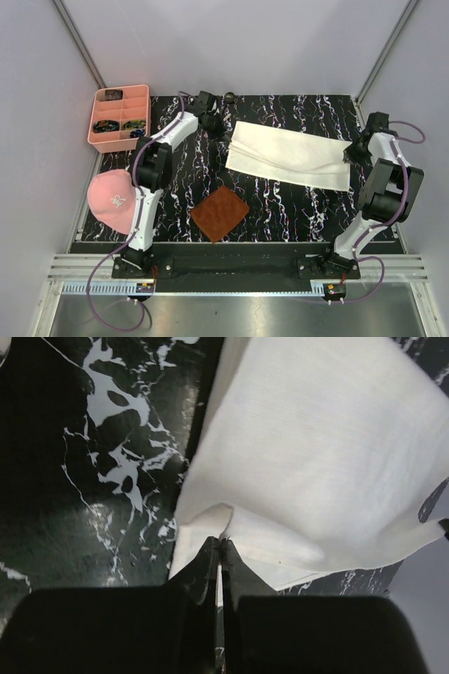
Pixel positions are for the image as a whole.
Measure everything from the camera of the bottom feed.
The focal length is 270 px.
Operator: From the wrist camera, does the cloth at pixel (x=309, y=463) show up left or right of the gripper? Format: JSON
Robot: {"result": "right"}
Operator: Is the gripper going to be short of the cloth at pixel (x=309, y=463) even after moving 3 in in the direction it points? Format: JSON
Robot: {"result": true}
